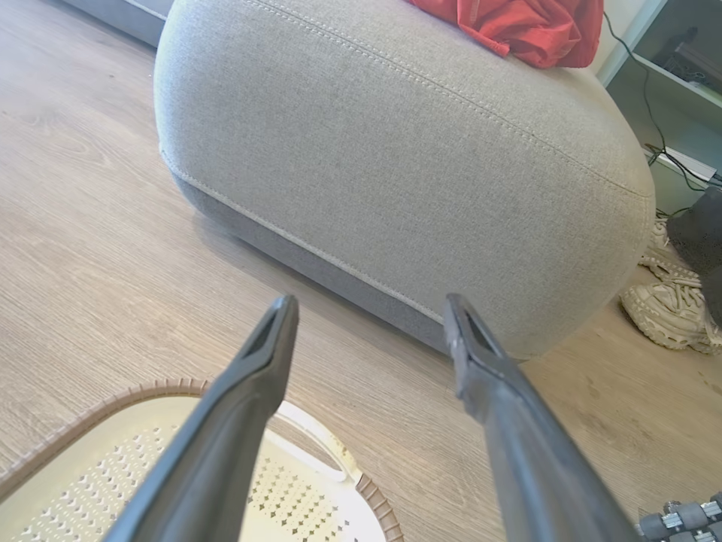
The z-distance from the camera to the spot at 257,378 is 78 mm.
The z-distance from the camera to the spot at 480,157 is 323 mm.
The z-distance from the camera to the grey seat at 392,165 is 354 mm.
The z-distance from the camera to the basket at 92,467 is 250 mm.
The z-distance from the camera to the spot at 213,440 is 66 mm.
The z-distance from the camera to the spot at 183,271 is 518 mm.
